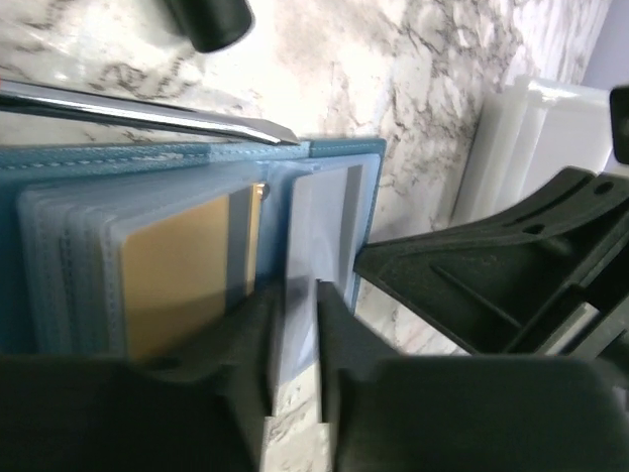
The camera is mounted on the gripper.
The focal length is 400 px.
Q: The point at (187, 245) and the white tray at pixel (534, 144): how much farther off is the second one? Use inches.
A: 7.0 in
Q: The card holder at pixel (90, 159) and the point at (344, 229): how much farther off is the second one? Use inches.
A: 3.5 in
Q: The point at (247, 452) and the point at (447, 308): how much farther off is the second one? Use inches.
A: 3.7 in
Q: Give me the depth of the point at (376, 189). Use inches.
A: 7.7 in
